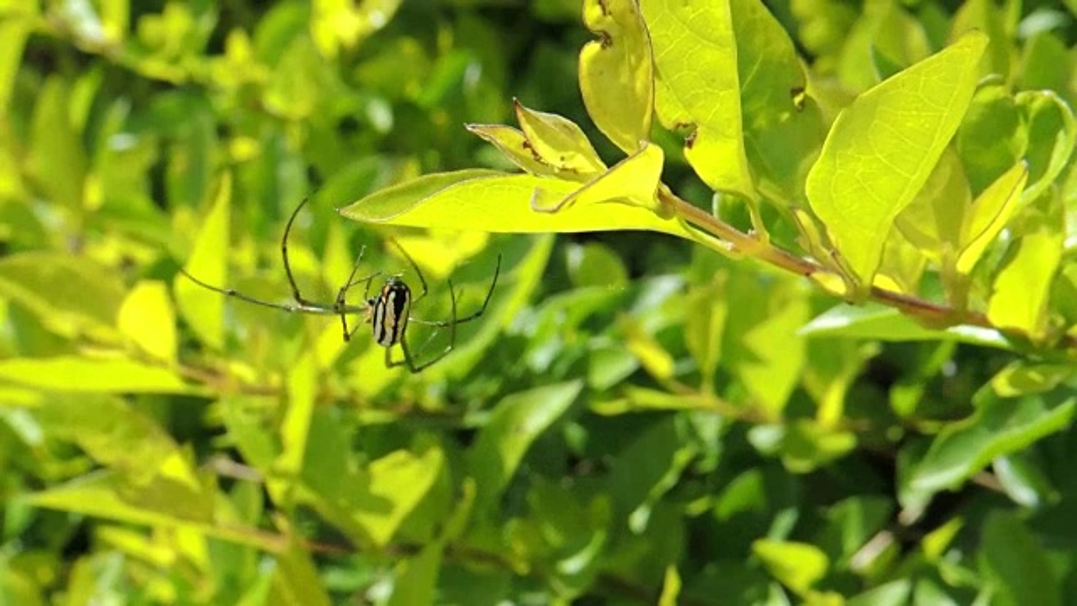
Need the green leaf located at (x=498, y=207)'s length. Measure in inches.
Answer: roughly 1.5 inches
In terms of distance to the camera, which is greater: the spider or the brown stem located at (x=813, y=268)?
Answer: the spider
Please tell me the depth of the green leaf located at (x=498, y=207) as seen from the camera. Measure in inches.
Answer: roughly 8.4 inches
